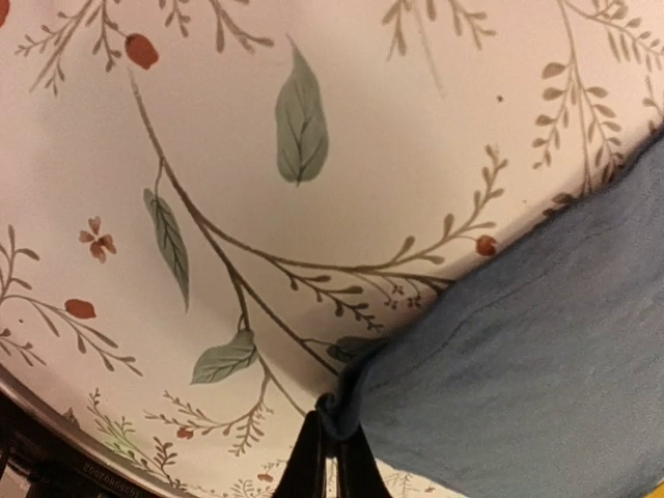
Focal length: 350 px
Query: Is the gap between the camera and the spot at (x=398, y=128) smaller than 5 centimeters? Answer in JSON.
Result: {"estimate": false}
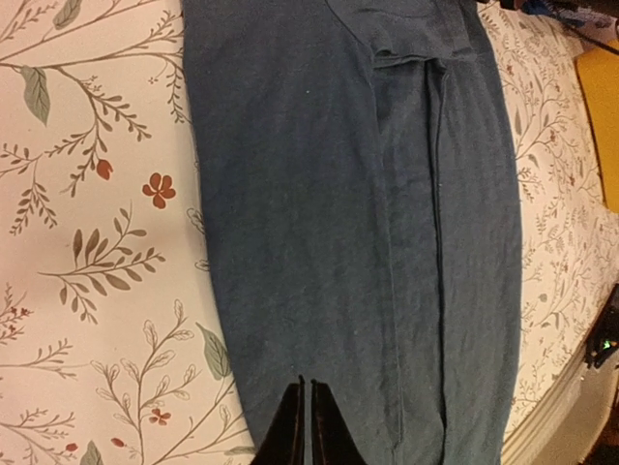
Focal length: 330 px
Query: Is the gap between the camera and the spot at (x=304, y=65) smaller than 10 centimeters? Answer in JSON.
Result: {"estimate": false}
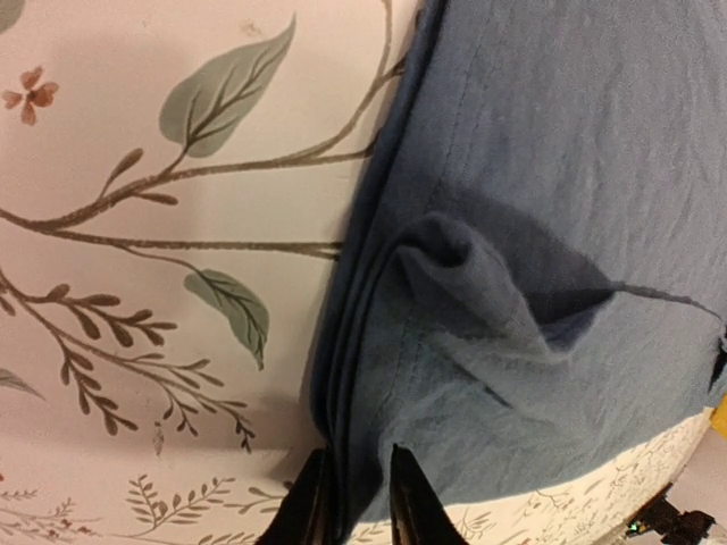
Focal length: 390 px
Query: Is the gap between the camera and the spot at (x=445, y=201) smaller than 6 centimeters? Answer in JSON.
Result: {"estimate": false}
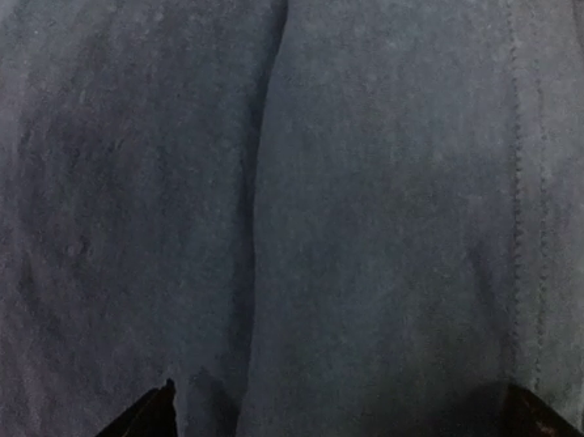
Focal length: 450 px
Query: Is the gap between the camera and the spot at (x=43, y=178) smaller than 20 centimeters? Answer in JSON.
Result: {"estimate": true}
